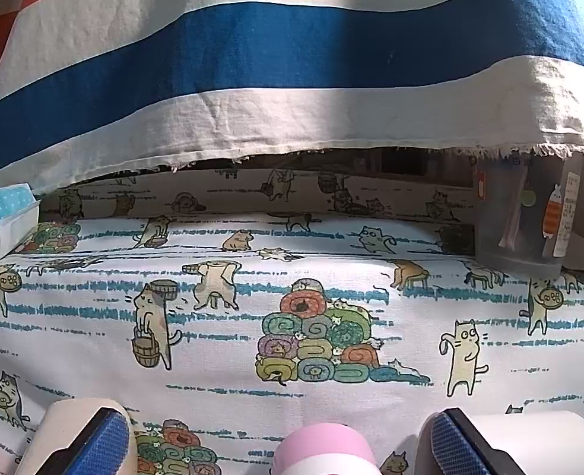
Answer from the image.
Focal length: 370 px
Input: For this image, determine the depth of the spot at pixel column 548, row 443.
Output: 14.7 cm
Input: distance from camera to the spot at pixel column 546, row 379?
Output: 21.0 cm
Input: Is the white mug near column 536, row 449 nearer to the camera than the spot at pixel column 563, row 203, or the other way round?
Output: the white mug near column 536, row 449
